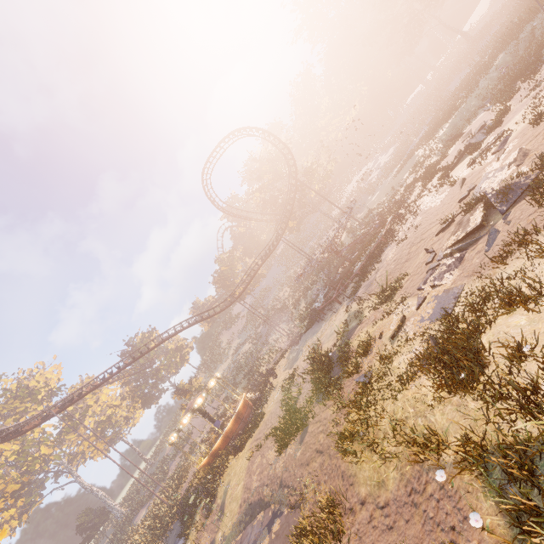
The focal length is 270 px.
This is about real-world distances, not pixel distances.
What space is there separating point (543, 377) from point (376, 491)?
463cm

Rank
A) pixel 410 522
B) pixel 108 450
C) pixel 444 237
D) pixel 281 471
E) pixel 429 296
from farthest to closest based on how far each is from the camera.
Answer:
pixel 108 450 > pixel 444 237 > pixel 281 471 > pixel 429 296 > pixel 410 522

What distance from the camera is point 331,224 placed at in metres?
60.8

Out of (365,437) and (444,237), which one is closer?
(365,437)

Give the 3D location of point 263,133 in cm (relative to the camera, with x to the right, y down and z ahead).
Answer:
(-108, -1852, 3625)

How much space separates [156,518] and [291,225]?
4090cm

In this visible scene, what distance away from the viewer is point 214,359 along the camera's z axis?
70750 mm

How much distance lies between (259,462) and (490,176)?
1904cm

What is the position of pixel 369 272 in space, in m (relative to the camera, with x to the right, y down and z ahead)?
(7.16, 0.03, 20.00)

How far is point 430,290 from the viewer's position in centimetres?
1116

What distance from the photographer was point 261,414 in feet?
71.4

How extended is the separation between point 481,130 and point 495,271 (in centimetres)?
1596

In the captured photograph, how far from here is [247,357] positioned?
48.9m

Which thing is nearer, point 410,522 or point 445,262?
point 410,522

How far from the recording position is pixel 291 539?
941 cm

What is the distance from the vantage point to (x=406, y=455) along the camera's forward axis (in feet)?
20.7

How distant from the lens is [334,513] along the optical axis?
25.1 ft

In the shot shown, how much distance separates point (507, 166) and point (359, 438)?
12886mm

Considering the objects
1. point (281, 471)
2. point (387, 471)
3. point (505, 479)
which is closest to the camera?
point (505, 479)

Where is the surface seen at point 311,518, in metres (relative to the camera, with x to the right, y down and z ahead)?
(1.23, 7.66, 8.47)

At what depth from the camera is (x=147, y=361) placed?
52031 millimetres

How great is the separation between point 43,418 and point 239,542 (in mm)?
27515

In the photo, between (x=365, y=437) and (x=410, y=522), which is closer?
(x=410, y=522)
